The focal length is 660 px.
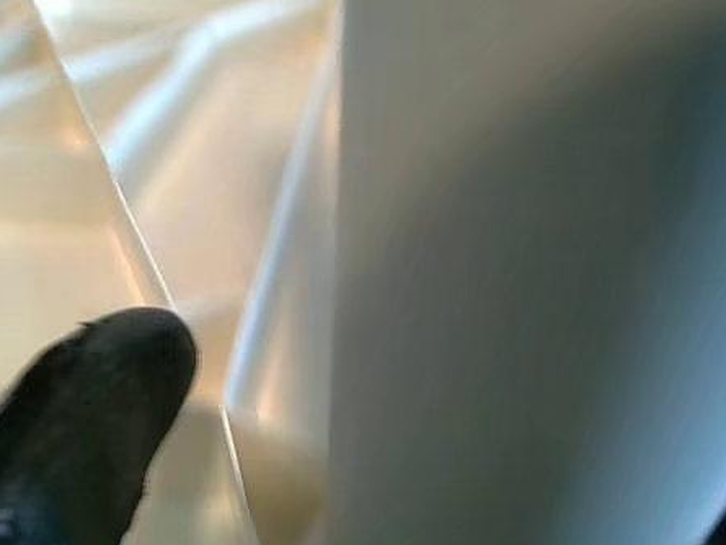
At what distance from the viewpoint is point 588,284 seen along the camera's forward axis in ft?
0.155

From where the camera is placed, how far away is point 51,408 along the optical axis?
0.218 feet

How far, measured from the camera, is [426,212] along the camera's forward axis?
5.0 cm

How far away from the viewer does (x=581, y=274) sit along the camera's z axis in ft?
0.154

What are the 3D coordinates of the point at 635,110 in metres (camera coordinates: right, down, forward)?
(0.017, -0.010, 0.041)

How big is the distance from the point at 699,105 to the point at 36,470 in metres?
0.062

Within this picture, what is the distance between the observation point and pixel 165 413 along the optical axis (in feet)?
0.281

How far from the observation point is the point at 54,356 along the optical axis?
0.074 meters

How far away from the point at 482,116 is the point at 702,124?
0.044 feet

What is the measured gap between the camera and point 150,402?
81 mm

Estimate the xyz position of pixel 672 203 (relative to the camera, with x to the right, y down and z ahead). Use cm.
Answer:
(2.0, -0.5, 4.4)

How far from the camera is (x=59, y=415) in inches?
2.61

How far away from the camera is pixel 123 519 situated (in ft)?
0.244

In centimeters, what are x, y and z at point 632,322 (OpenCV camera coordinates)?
(1.9, 0.4, 4.8)
